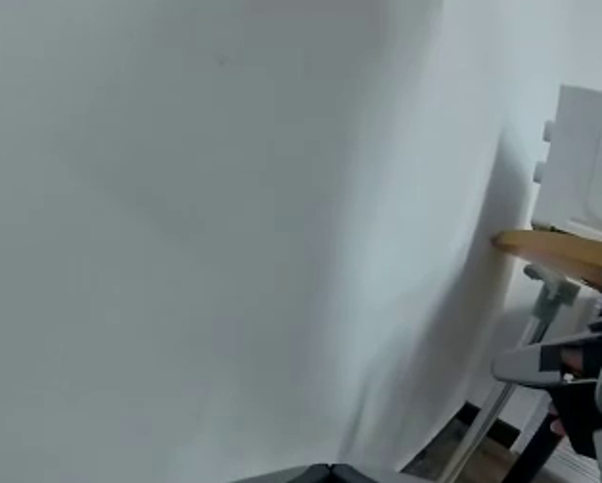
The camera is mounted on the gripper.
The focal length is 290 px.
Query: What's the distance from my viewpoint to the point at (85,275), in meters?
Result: 0.126
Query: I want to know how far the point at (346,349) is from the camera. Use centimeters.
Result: 28.6
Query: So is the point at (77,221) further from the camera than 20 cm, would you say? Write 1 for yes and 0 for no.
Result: 0
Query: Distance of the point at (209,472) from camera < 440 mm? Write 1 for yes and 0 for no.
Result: 1
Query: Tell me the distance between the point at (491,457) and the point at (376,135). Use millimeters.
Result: 1260
